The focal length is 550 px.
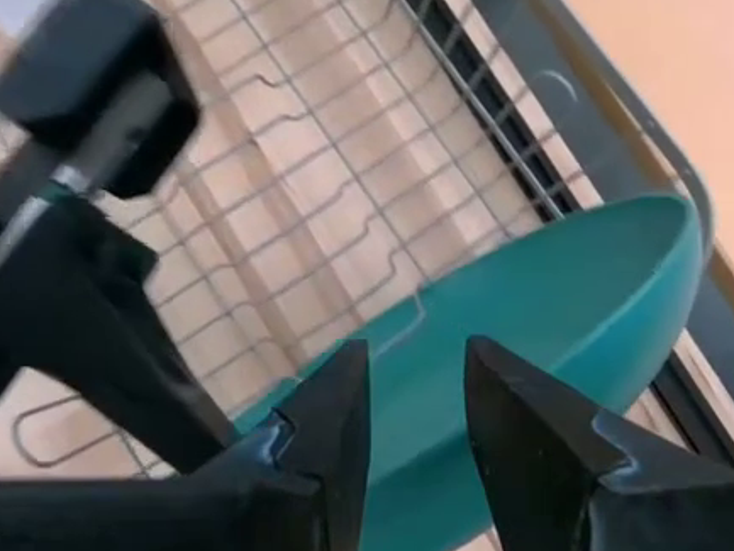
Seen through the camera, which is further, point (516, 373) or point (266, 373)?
point (266, 373)

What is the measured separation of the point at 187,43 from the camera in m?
0.371

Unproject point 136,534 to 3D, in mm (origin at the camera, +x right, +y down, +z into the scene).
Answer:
(-14, 16, 33)

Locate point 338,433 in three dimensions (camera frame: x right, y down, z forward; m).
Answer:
(-0.004, 0.020, 0.069)

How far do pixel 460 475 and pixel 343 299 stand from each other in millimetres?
260

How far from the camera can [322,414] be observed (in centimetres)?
7.3

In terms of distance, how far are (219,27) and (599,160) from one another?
278 mm

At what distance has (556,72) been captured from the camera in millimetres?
384

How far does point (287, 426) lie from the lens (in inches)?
2.73

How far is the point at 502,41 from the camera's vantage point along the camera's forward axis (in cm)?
38.2

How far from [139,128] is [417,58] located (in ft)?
0.948

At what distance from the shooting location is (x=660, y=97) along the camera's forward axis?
0.385 m

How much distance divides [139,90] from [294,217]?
238 mm

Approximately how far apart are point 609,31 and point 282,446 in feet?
1.369

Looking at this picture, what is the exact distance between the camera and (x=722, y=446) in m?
0.361

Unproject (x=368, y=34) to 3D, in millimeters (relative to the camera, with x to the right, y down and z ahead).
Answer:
(1, -168, 381)

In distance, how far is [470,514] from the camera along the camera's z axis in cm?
11.0

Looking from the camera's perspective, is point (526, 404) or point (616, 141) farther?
point (616, 141)

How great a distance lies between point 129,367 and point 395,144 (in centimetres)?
28.4

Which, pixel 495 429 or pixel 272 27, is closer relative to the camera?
pixel 495 429

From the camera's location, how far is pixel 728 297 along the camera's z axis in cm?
38.9
